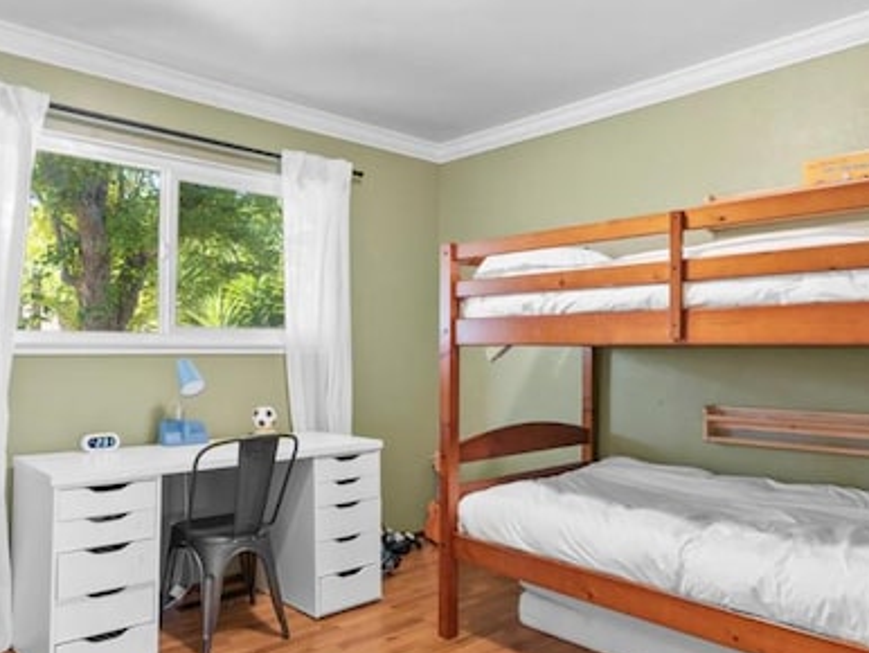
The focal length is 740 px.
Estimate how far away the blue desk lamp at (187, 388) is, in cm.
326.2
